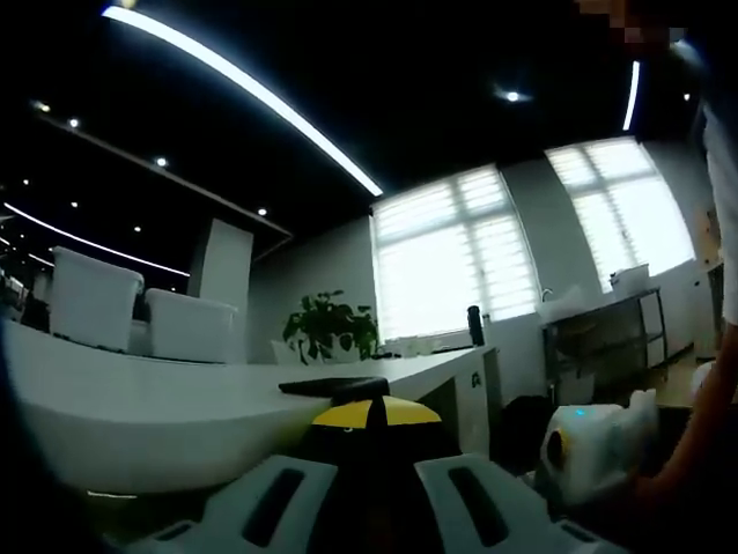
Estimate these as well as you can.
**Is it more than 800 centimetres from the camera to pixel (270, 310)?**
no

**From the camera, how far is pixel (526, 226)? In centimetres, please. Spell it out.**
two hundred thirteen centimetres

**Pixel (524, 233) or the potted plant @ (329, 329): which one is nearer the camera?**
the potted plant @ (329, 329)

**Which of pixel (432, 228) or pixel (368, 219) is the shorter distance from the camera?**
pixel (432, 228)

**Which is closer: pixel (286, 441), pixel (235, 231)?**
pixel (286, 441)

